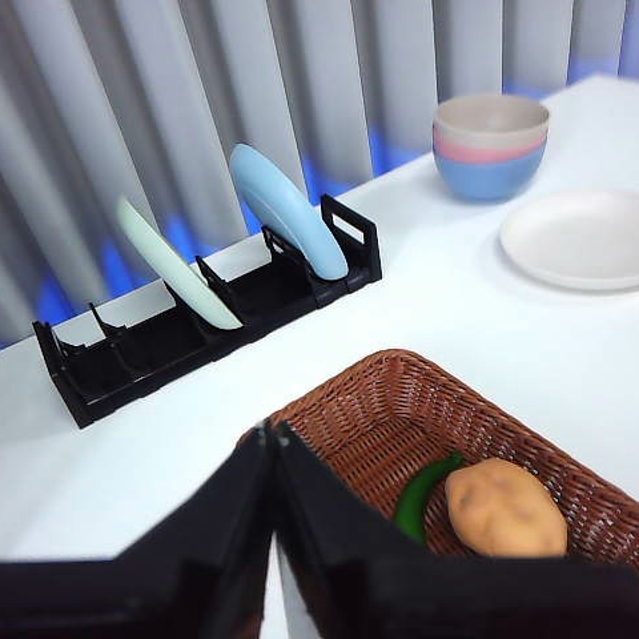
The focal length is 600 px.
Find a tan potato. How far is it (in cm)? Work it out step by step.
Position in the image: (503, 513)
Opposite edges: (449, 507), (555, 507)
Span in pixels = 555 - 449 = 106 px
Real span ≈ 6.7 cm
Distance from the camera = focal length * real span / span in pixels = 600 * 6.7 / 106 = 37.9 cm
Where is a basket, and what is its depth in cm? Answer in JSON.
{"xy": [393, 413], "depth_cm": 56.2}
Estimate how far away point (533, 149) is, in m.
0.76
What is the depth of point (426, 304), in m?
0.70
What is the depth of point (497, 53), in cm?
97.1
